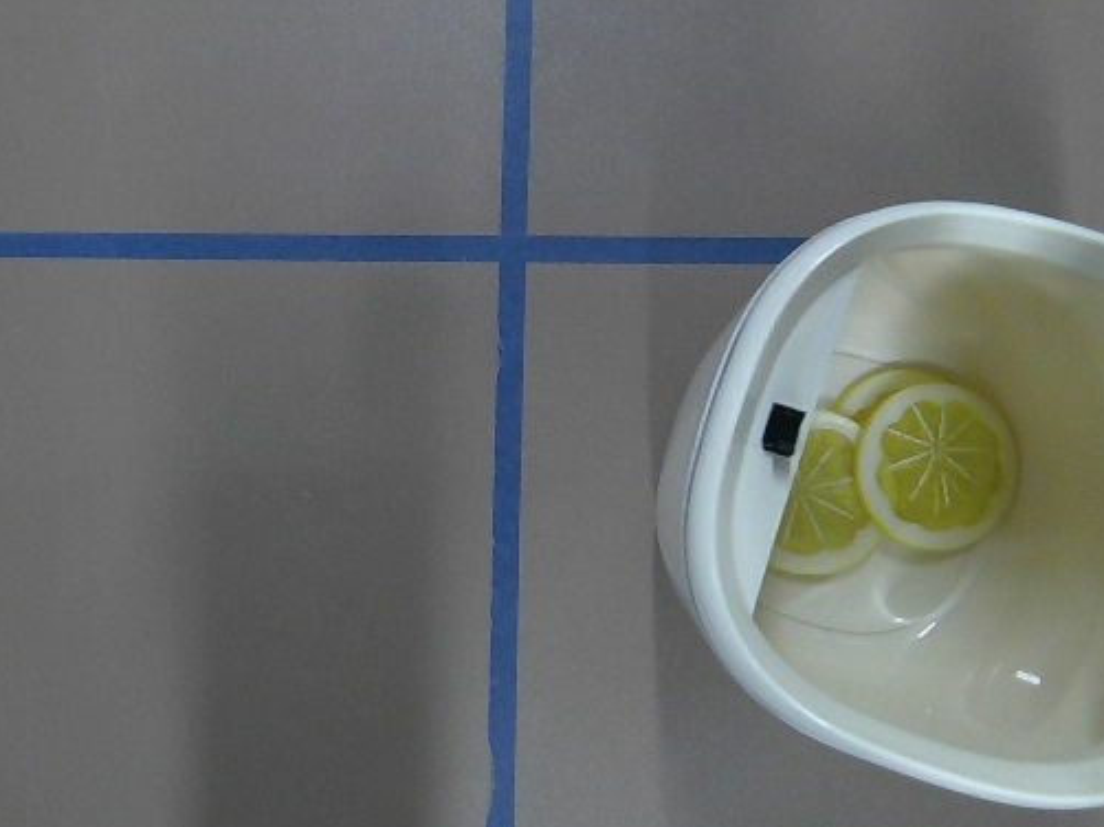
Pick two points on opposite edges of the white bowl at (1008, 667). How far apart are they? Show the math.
True span ≈ 13.0 cm
Edges: (922, 205), (922, 777)
Span in the image = 777 − 205 = 572 px
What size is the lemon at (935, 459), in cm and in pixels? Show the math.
True span ≈ 5.9 cm
Edges: (935, 383), (935, 550)
Span in the image = 550 − 383 = 167 px
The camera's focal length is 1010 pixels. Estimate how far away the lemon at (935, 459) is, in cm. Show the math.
Depth = focal length × true span ÷ span in the image = 1010 × 5.9 ÷ 167 = 35.7 cm
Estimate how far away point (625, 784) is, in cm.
36.7
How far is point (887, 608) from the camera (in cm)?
36.2
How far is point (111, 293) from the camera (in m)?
0.39
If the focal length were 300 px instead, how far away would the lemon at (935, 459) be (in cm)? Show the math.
Depth = focal length × true span ÷ span in the image = 300 × 5.9 ÷ 167 = 10.6 cm
